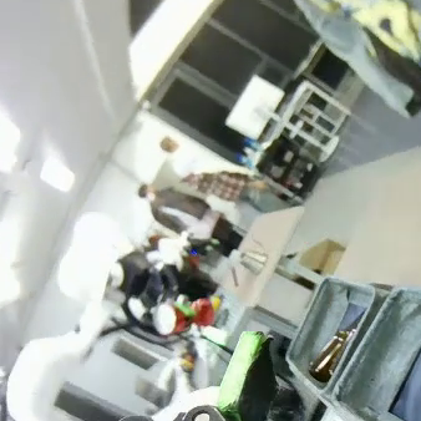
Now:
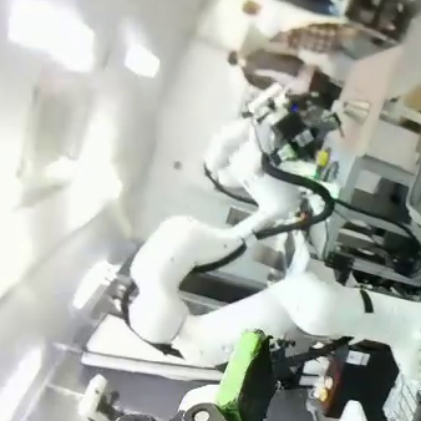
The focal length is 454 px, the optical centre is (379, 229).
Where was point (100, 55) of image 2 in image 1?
[21, 158]
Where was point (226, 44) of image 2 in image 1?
[138, 176]
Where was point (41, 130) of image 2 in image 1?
out of view
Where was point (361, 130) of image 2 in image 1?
[255, 281]
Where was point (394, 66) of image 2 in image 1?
[295, 223]
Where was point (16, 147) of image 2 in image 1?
out of view
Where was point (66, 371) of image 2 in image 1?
out of view
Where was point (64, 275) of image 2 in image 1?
out of view
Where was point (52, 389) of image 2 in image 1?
out of view
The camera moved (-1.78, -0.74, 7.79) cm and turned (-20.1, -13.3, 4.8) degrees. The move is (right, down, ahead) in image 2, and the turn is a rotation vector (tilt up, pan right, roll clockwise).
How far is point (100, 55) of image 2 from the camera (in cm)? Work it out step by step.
In image 1: (21, 158)
Lens distortion: too large to triangulate
Depth by eye ≈ 282.1 cm
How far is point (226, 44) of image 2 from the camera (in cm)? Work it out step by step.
In image 1: (138, 176)
Lens distortion: too large to triangulate
Depth by eye ≈ 465.3 cm
